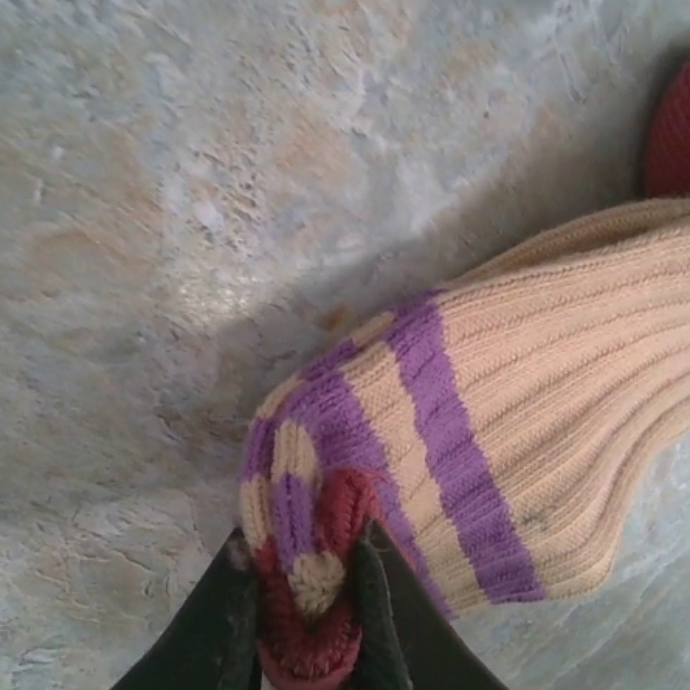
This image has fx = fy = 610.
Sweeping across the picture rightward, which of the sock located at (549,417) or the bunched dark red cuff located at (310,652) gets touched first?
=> the bunched dark red cuff
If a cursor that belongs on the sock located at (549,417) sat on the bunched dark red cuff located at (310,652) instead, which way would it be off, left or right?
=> left
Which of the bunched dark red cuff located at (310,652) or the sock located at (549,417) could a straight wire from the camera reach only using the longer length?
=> the sock
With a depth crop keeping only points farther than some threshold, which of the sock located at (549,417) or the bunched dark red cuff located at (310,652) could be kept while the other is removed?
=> the sock
